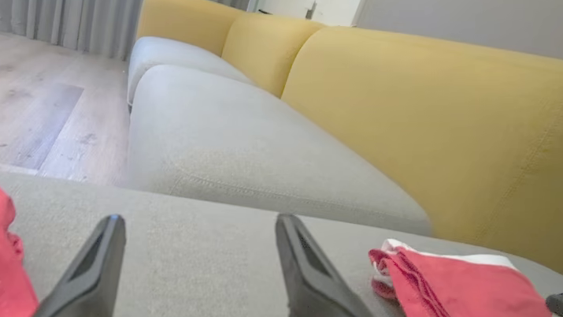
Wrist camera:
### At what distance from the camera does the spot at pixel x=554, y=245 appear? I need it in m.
It's 0.853m away.

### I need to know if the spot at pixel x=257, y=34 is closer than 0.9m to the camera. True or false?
false

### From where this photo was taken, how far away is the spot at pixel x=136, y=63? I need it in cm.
Close to 181.9cm.

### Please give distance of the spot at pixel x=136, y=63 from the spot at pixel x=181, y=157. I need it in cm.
~137.4cm

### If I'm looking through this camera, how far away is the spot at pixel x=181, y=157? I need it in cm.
Somewhere near 63.9cm.

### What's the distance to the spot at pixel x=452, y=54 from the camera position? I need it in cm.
Maybe 101.1cm.

